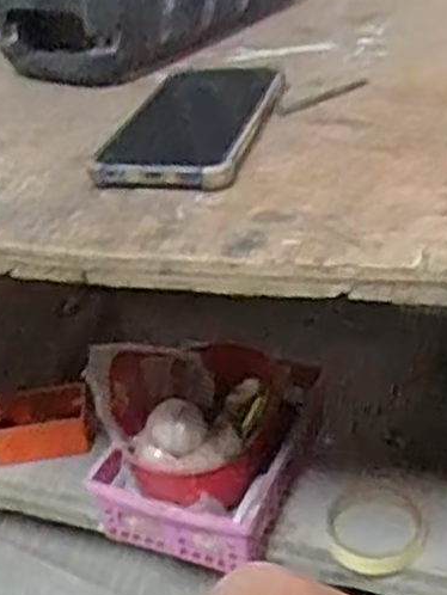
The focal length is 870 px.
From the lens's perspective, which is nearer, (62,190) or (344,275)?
(344,275)

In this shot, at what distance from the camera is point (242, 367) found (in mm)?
894

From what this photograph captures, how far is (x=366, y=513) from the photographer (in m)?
0.790

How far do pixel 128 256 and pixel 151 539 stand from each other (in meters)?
0.445

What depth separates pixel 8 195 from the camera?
46.7cm

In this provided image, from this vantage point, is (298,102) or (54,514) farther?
(54,514)

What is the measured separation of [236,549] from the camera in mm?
732

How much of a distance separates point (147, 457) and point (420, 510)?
0.245m

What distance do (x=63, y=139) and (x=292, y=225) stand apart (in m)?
0.191

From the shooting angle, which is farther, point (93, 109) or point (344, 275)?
point (93, 109)

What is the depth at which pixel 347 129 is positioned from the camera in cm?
50.0

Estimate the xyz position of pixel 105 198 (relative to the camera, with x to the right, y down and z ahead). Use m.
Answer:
(-0.062, -0.052, 0.450)

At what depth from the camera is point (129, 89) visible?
597mm

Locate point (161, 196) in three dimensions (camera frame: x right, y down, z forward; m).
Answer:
(-0.032, -0.052, 0.441)

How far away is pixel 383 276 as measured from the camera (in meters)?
0.370

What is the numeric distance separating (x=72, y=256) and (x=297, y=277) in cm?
10.8

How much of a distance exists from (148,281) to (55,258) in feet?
0.159

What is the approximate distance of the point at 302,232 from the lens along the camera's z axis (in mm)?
398

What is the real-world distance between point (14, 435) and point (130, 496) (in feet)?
0.611

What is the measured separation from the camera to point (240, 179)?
1.498ft

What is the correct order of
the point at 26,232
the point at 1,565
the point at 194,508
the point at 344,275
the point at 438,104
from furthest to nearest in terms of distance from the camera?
the point at 1,565, the point at 194,508, the point at 438,104, the point at 26,232, the point at 344,275

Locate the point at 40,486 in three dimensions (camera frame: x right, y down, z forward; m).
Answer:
(-0.186, 0.192, 0.873)

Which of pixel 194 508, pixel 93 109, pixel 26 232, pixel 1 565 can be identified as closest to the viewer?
pixel 26 232
